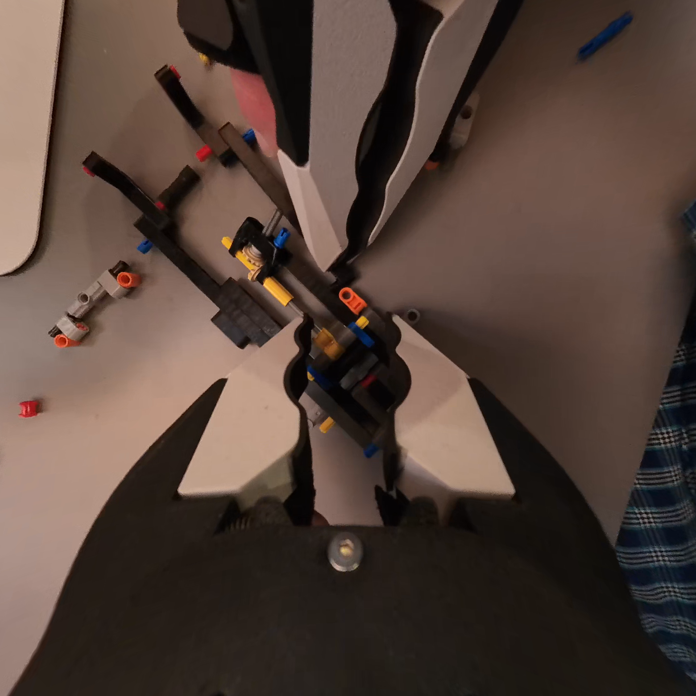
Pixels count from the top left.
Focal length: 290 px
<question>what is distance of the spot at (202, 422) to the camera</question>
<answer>7.8 centimetres</answer>
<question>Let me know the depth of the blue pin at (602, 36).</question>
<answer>13.8 centimetres</answer>
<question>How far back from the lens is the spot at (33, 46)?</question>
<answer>15.3 centimetres</answer>
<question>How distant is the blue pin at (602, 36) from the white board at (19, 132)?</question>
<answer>29.9 centimetres</answer>
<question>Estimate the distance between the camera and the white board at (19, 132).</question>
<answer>15.7 centimetres</answer>
